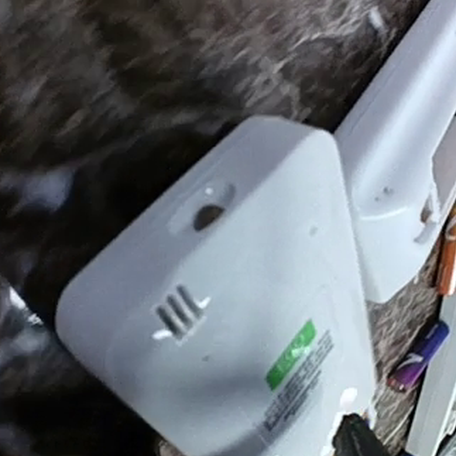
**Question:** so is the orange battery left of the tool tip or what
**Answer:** no

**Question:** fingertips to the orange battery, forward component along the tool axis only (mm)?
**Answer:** 101 mm or so.

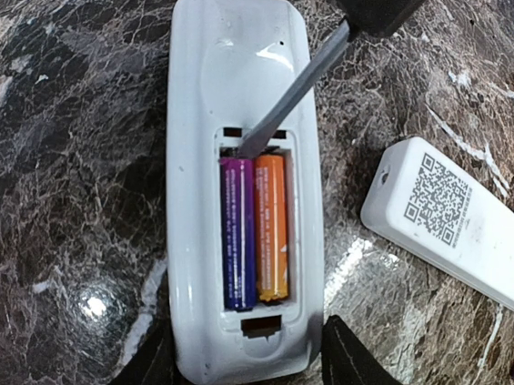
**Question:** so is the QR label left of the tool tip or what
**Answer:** no

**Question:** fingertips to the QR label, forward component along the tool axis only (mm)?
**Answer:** 20 mm or so.

